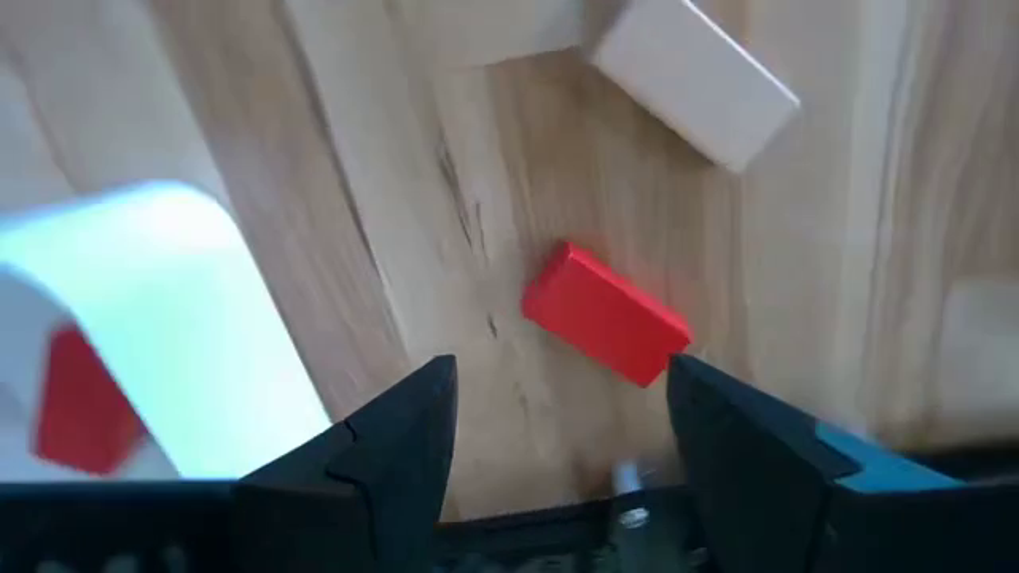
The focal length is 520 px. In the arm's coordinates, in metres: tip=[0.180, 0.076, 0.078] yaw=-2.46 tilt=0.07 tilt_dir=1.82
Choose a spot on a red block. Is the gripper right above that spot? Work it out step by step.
Red block: at (589, 307)
Going straight down, the gripper lands at: (555, 232)
Offset right in the picture ≈ 0.013 m
Offset up in the picture ≈ -0.026 m
Picture right, in the arm's axes = (cos(yaw), sin(yaw)) = (cos(-2.46), sin(-2.46)) = (-0.777, -0.630)
Picture up, in the arm's axes = (-sin(yaw), cos(yaw)) = (0.630, -0.777)
Move = offset right × picture right + offset up × picture up = 0.013 × (-0.777, -0.630) + (-0.026) × (0.630, -0.777) = (-0.026, 0.012) m
New position = tip + move = (0.180, 0.076) + (-0.026, 0.012) = (0.154, 0.088) m
Length of the move = √((-0.026)² + 0.012²) = 0.029 m
Lined up (within 0.02 m)? 0.029 ≥ 0.02, so no
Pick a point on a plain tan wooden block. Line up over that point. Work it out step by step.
Plain tan wooden block: at (666, 54)
Going straight down, the gripper lands at: (555, 232)
Offset right in the picture ≈ 0.032 m
Offset up in the picture ≈ 0.062 m
Picture right, in the arm's axes = (cos(yaw), sin(yaw)) = (cos(-2.46), sin(-2.46)) = (-0.777, -0.630)
Picture up, in the arm's axes = (-sin(yaw), cos(yaw)) = (0.630, -0.777)
Move = offset right × picture right + offset up × picture up = 0.032 × (-0.777, -0.630) + 0.062 × (0.630, -0.777) = (0.014, -0.068) m
New position = tip + move = (0.180, 0.076) + (0.014, -0.068) = (0.194, 0.008) m
Length of the move = √(0.014² + (-0.068)²) = 0.069 m
Lined up to begin with (within 0.02 m)? 0.069 ≥ 0.02, so no
